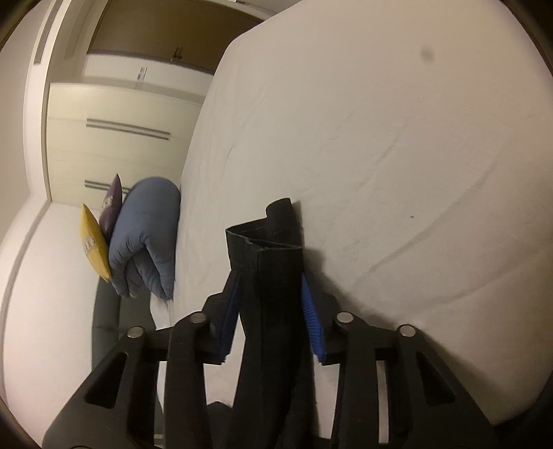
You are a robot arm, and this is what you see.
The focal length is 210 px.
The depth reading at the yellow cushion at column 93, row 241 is 0.90 m.
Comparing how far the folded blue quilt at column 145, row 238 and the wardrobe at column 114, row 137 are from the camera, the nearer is the folded blue quilt.
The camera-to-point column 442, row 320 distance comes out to 0.08 m.
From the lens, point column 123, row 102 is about 1.68 m away.
